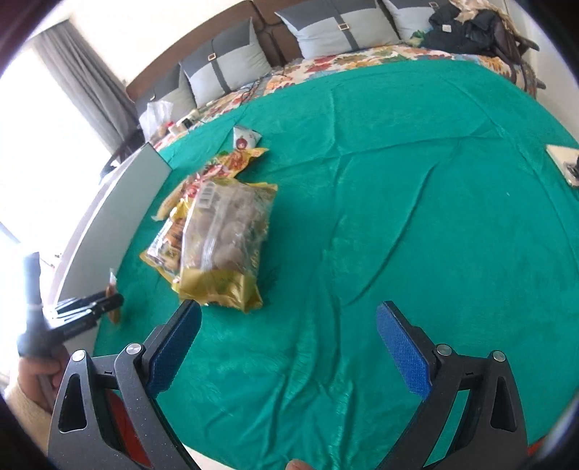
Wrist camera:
Let me know how far beyond the spot at pixel (279, 307) the spot at pixel (442, 122) sits along the viewing direction.
=> Depth difference is 33 millimetres.
Range to the spot at pixel (276, 293)?
=> Around 184 millimetres.
Give me the range from the camera to the spot at pixel (258, 307).
=> The spot at pixel (258, 307) sits about 173 millimetres away.
How far does the camera sit from the spot at pixel (283, 100)?
=> Looks like 437 millimetres.
